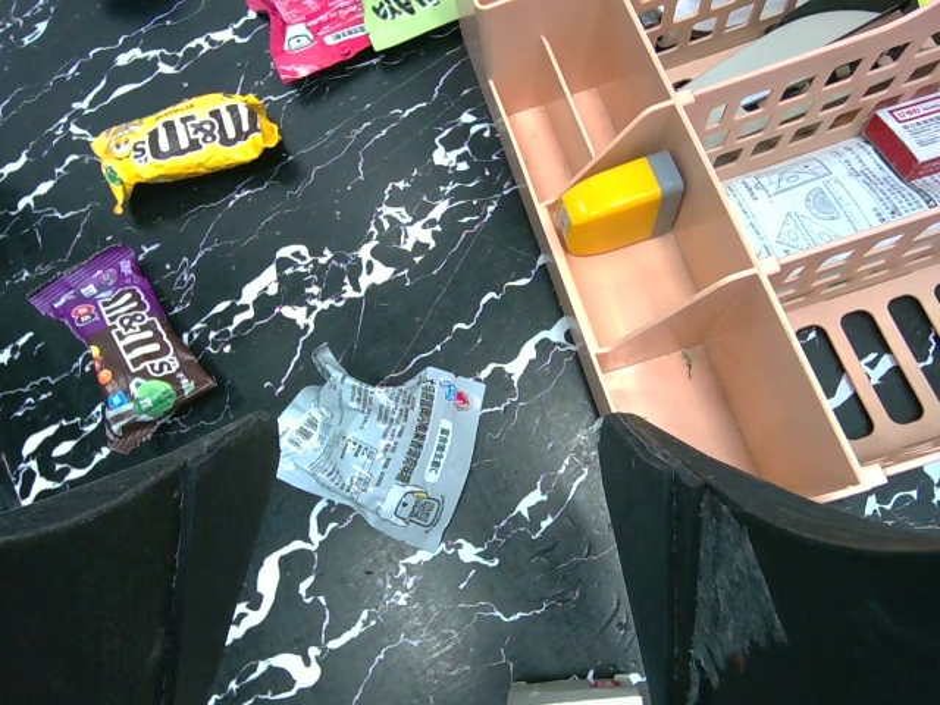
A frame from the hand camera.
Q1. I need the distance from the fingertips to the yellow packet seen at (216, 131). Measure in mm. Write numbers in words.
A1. two hundred ninety-three millimetres

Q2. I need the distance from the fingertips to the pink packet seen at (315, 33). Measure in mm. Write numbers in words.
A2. three hundred thirty-one millimetres

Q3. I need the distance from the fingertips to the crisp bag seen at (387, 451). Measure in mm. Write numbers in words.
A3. one hundred thirty millimetres

